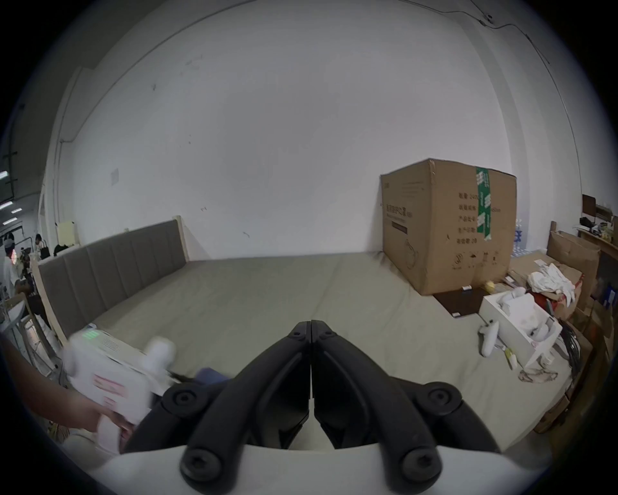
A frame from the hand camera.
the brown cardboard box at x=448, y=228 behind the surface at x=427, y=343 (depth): 0.145 meters.
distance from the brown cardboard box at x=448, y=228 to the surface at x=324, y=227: 0.758 meters.
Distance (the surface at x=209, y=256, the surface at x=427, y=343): 1.449 meters.
